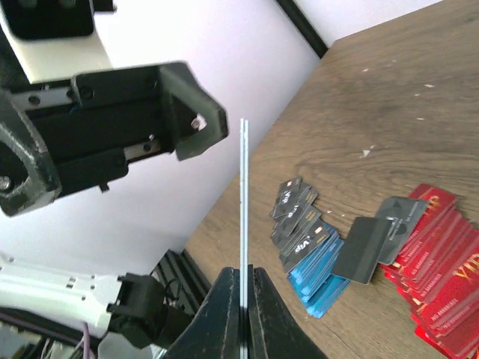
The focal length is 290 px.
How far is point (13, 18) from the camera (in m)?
0.149
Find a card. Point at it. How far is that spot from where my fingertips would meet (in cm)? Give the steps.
Where the fingertips would meet: at (242, 284), depth ≈ 9.5 cm
Card: at (356, 262), depth ≈ 34.4 cm
Ahead = object depth - fingertip depth = 34.4 - 9.5 = 24.9 cm
Right of the fingertips ≈ 13.9 cm
Down from the fingertips ≈ 6.4 cm
Straight-line distance = √(ahead² + right² + down²) = √(24.9² + 13.9² + 6.4²) = 29.2 cm
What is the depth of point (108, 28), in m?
0.642
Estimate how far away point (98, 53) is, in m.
0.182
